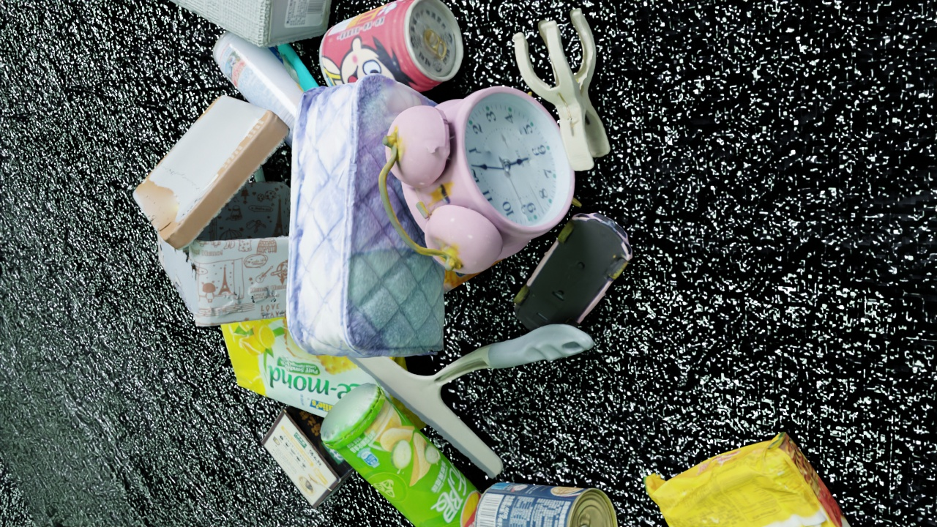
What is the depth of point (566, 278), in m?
0.489
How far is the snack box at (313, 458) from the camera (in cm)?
84.0
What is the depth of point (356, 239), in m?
0.448
